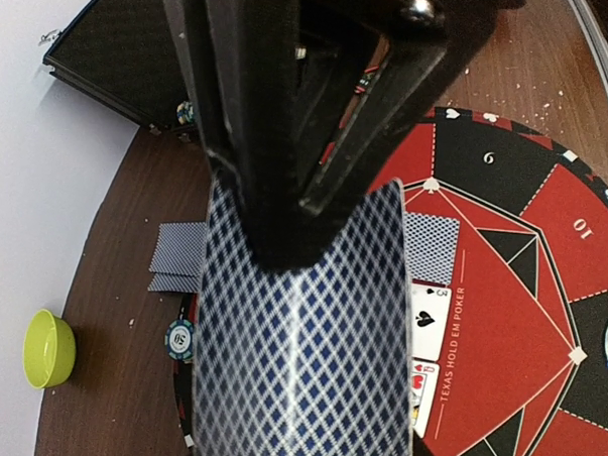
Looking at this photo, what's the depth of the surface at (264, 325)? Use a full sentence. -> From where the picture was taken, the surface at (264, 325) is about 6.7 cm away.
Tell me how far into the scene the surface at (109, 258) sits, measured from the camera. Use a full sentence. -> Judging by eye, the surface at (109, 258) is 42.8 cm from the camera.
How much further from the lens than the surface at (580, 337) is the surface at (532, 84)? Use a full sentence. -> Compared with the surface at (580, 337), the surface at (532, 84) is farther from the lens by 10.7 cm.
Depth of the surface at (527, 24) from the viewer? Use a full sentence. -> Measured from the camera, the surface at (527, 24) is 34.5 cm away.
